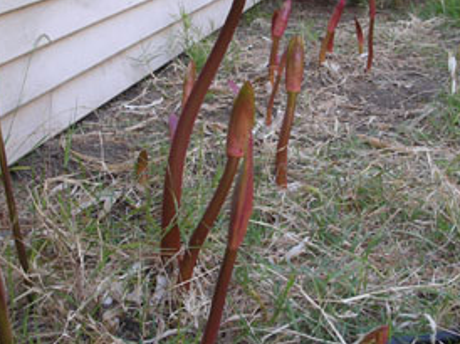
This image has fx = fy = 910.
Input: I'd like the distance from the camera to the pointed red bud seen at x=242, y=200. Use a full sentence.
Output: The distance from the camera to the pointed red bud seen at x=242, y=200 is 720mm.
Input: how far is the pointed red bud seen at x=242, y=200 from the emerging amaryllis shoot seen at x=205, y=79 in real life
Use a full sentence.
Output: Between the emerging amaryllis shoot seen at x=205, y=79 and the pointed red bud seen at x=242, y=200, the distance is 177mm.
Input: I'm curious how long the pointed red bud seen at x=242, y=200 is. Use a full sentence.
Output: Judging from the image, the pointed red bud seen at x=242, y=200 is about 93mm long.
